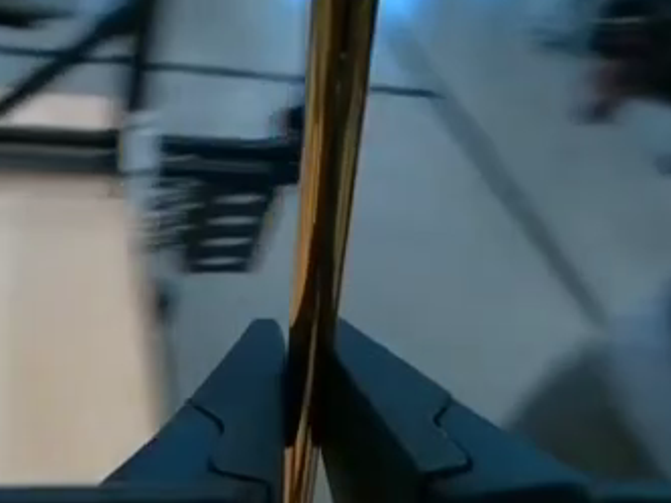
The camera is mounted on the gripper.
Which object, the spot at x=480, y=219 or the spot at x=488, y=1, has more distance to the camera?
The spot at x=488, y=1

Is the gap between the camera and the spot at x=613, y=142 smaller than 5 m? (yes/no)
Yes

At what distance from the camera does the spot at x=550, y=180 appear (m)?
Roughly 3.04 m

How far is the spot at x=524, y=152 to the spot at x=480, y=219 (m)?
Roughly 0.68 m

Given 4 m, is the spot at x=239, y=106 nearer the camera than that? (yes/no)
Yes

